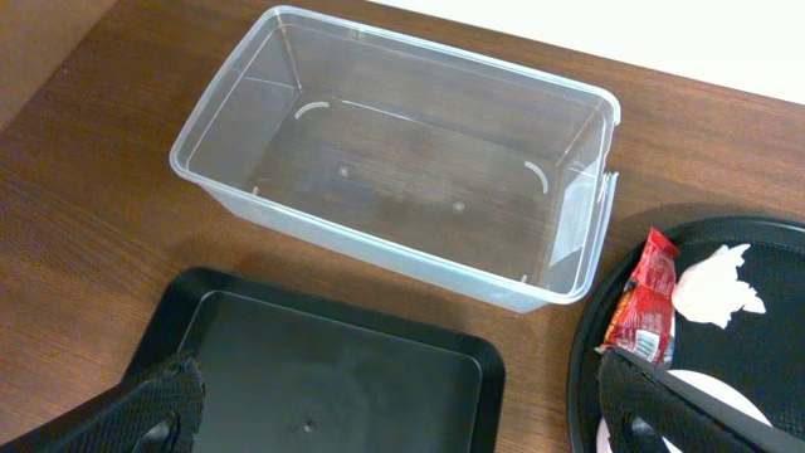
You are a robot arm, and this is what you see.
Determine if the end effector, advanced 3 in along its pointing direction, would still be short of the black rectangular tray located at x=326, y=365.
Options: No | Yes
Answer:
Yes
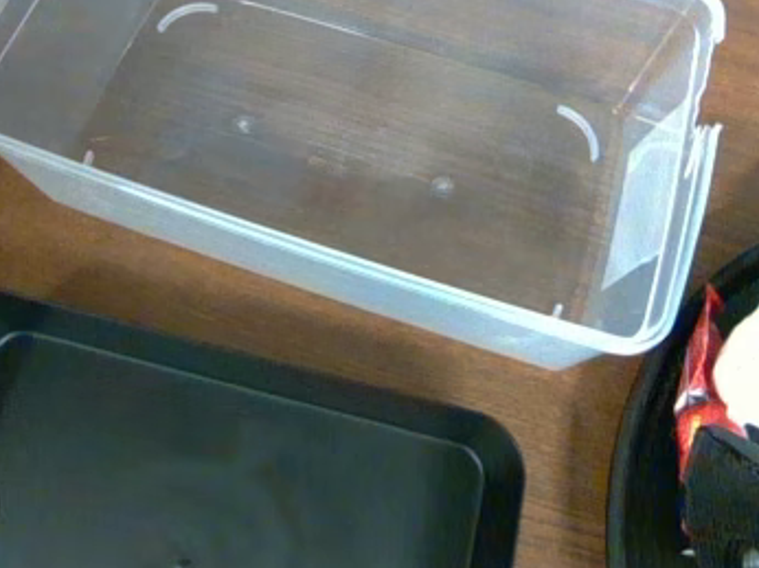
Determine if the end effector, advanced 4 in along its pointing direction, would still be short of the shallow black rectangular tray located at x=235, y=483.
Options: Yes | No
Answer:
Yes
